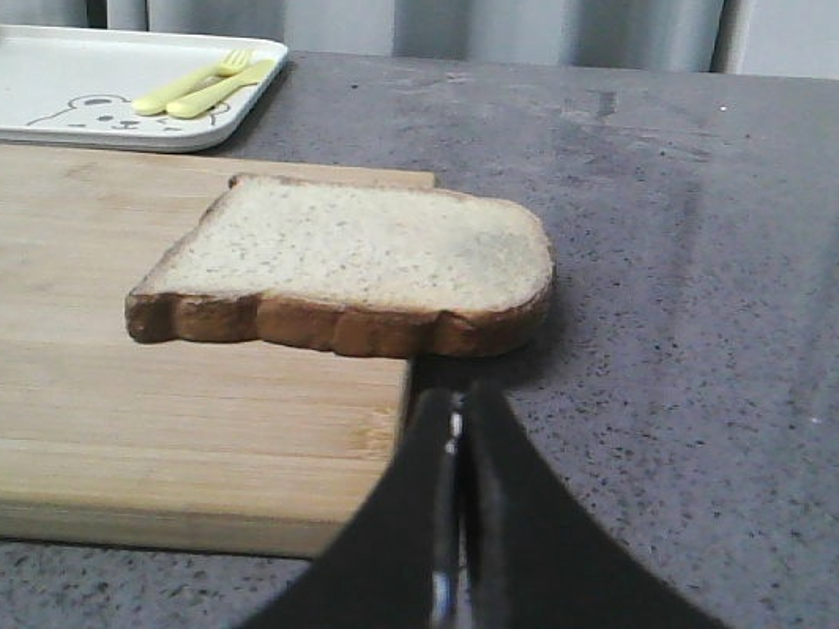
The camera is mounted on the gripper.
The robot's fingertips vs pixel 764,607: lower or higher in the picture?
The robot's fingertips are higher in the picture.

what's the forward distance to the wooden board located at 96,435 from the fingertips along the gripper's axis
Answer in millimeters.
Looks like 81 mm.

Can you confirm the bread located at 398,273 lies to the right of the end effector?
nope

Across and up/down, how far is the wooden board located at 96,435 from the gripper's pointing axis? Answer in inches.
You'd move 4 in left and 2 in down.

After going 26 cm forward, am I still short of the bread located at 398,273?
nope

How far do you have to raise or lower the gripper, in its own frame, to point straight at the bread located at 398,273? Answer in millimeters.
Go 37 mm down.

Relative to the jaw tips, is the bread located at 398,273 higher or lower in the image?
In the image, the bread located at 398,273 appears higher than the jaw tips.

